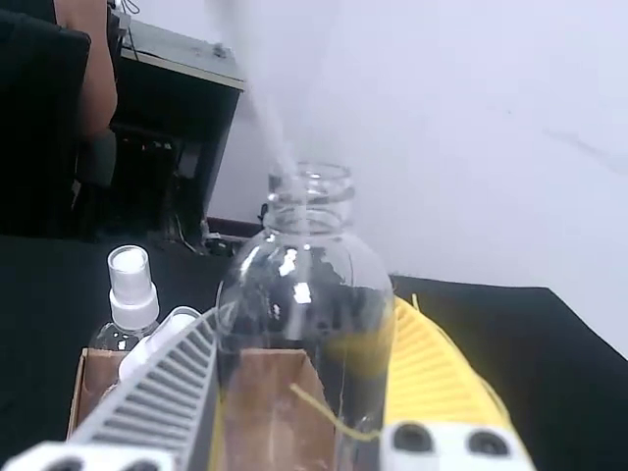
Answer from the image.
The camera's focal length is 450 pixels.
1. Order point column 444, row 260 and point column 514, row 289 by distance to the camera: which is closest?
point column 514, row 289
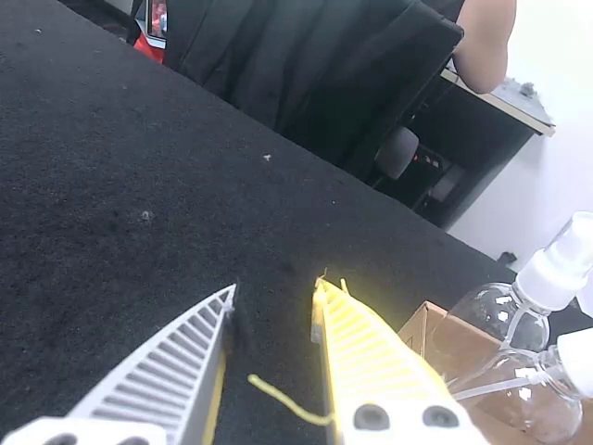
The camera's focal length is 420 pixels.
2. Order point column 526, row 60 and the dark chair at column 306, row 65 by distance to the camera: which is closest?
the dark chair at column 306, row 65
